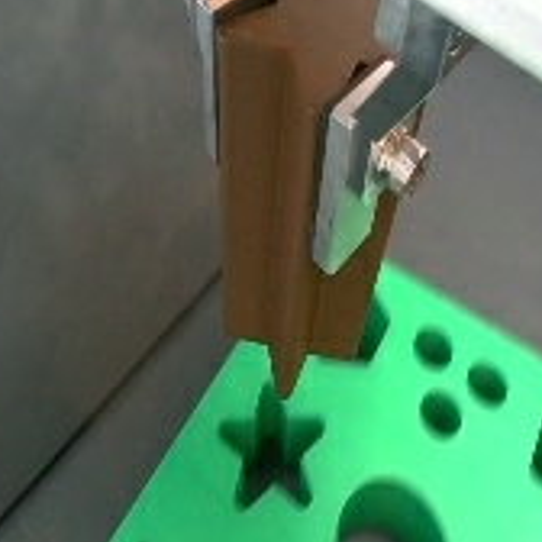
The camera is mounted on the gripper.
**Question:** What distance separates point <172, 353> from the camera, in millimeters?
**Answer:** Approximately 349 mm.

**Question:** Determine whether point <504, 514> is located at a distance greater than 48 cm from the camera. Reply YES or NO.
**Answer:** NO

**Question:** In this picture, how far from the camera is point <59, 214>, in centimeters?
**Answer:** Estimated at 31.0 cm.

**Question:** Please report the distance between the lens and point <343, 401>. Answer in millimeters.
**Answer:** 275 mm, roughly.

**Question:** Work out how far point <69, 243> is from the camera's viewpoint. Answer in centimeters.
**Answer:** Its depth is about 31.3 cm.

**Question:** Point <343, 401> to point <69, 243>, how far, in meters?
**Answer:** Roughly 0.183 m in a straight line.

